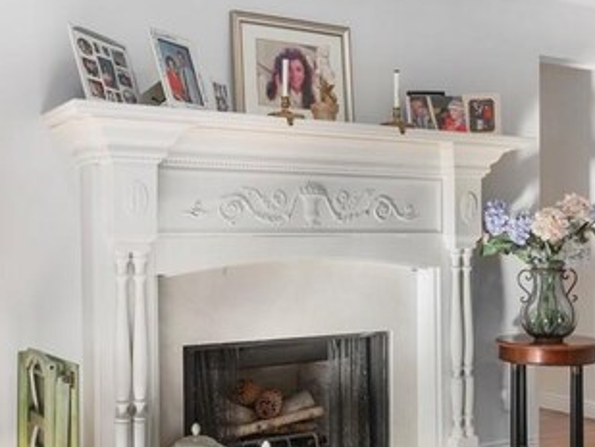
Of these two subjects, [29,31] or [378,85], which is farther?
[378,85]

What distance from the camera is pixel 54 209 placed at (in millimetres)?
3009

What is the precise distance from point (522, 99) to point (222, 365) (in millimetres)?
2046

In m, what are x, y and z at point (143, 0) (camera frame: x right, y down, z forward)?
(-0.59, -0.85, 3.20)

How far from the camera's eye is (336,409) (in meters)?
3.64

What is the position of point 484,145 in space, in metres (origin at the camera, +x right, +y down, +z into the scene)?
(0.83, -0.34, 3.68)

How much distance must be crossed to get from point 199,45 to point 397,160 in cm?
97

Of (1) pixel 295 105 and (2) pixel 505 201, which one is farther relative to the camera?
(2) pixel 505 201

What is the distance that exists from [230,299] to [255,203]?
0.41 m

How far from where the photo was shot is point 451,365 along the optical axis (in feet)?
12.1

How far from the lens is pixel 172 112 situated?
2854 millimetres

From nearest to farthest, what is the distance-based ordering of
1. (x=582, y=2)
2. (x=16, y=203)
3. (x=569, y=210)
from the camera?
(x=16, y=203), (x=569, y=210), (x=582, y=2)

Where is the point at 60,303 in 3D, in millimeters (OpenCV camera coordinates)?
(-860, 290, 3021)

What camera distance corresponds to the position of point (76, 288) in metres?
3.05

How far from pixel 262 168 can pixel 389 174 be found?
25.1 inches

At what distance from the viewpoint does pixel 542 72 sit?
17.6 feet

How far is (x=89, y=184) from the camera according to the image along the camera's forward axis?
2970 millimetres

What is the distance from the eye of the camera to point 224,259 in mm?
3123

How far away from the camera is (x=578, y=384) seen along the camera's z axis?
3.77 meters

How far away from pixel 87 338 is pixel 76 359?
0.11 meters

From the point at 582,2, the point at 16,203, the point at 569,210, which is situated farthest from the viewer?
the point at 582,2

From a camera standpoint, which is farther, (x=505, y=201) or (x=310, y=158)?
(x=505, y=201)

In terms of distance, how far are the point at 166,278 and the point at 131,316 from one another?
11.9 inches
